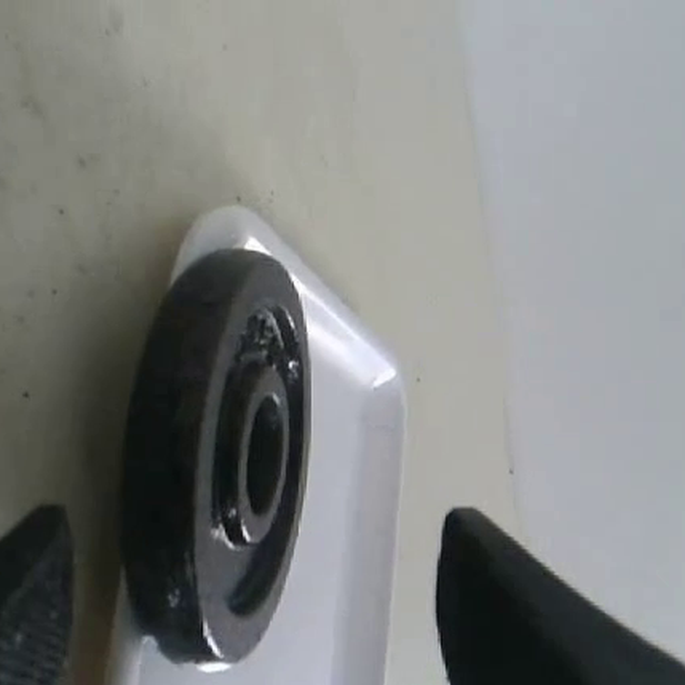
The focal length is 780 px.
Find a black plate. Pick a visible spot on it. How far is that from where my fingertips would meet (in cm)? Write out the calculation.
Where the fingertips would meet: at (266, 557), depth ≈ 12.0 cm
Black plate: at (186, 478), depth ≈ 13.8 cm
Forward = object depth - fingertip depth = 13.8 - 12.0 = 1.8 cm
Right of the fingertips ≈ -1.4 cm
Down from the fingertips ≈ -0.9 cm
Straight-line distance = sqrt(forward^2 + right^2 + down^2) = sqrt(1.8^2 + (-1.4)^2 + (-0.9)^2) = 2.5 cm
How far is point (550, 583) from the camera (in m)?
0.094
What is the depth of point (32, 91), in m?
0.141
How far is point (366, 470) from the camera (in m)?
0.321
